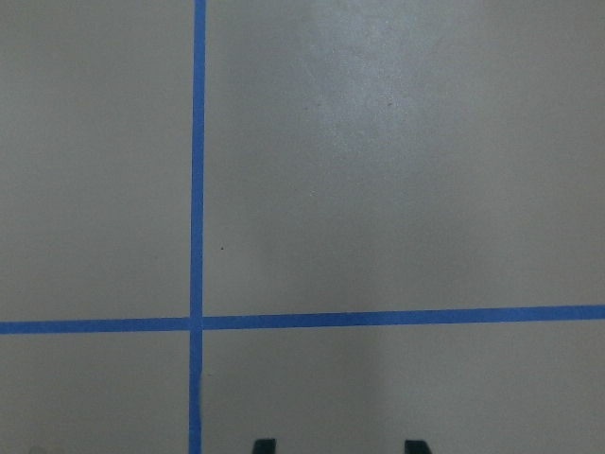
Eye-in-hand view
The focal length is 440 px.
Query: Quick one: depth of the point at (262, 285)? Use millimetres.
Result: 337 millimetres.
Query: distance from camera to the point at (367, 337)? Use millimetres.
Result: 324 millimetres.
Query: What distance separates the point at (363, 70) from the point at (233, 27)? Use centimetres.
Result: 11.7 centimetres.
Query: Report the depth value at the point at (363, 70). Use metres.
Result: 0.351 metres.
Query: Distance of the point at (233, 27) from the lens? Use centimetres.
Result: 36.8 centimetres.
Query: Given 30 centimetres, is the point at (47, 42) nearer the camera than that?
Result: No.
